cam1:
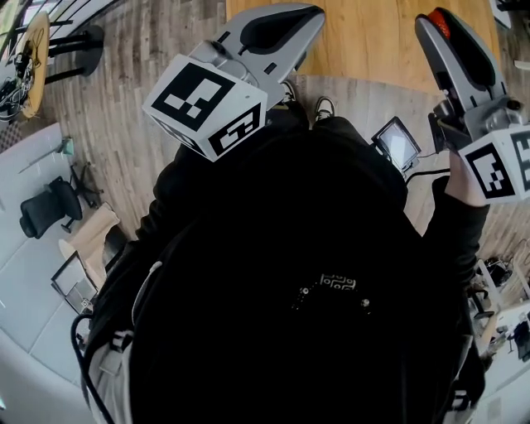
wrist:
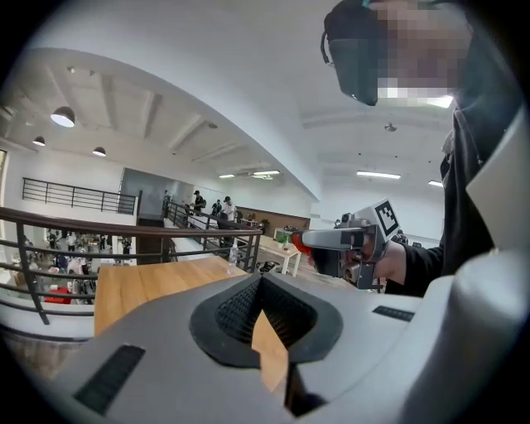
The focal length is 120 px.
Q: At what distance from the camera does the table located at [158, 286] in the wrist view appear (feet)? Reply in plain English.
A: Maybe 1.5 ft.
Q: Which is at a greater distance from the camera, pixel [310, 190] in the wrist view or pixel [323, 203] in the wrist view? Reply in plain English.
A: My answer is pixel [323, 203] in the wrist view.
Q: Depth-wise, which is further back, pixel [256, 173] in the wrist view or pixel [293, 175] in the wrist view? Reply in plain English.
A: I think pixel [256, 173] in the wrist view.
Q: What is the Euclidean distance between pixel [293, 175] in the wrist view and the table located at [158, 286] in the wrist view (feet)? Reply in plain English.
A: Roughly 7.3 ft.
